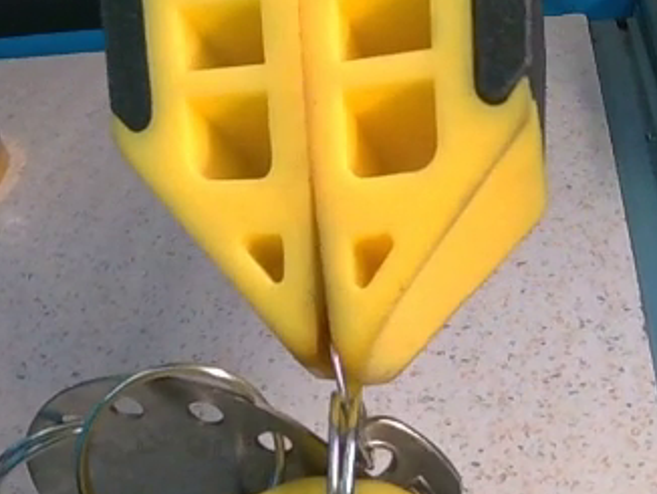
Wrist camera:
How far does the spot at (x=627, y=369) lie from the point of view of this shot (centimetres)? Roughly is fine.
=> 36
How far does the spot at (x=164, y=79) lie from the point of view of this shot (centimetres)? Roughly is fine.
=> 9
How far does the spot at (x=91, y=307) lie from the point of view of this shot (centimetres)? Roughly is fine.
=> 45
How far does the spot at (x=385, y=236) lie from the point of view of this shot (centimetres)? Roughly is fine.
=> 9
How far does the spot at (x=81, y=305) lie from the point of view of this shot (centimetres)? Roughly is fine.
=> 46
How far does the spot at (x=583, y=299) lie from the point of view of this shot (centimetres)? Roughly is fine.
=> 40
